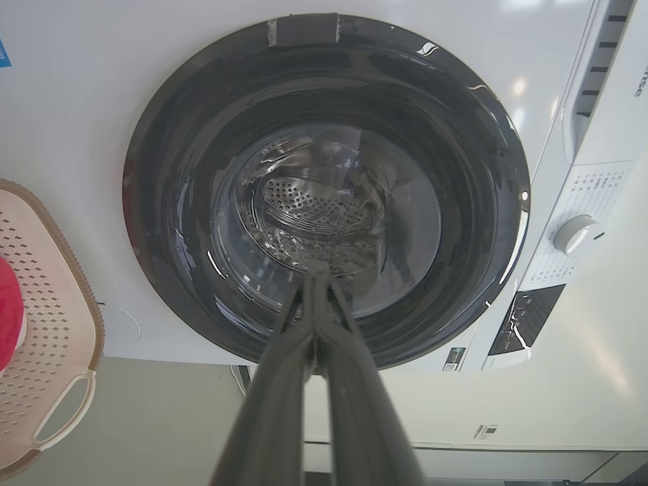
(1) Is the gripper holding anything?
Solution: No, the gripper doesn't appear to be holding anything.
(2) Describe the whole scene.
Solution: The camera faces the front of a white washing machine, which appears turned on its side in the picture, with its round dark-rimmed door closed and a metal drum visible through the glass. A control panel with a knob and a dark display is on the right. A pale pink perforated basket with something red in it is on the left, and a gripper reaches in from the bottom.
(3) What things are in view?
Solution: A white front-loading washing machine with a dark round door, a pale pink basket with something red in it, and a gripper are in view.
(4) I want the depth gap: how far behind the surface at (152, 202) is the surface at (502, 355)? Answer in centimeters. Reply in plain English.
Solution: Subtracting the depth of the surface at (152, 202) from that of the surface at (502, 355) gives 19.5 centimeters.
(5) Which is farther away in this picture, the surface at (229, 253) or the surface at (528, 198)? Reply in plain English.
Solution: Looking at the surface at (229, 253) and the surface at (528, 198), the one further back is the surface at (229, 253).
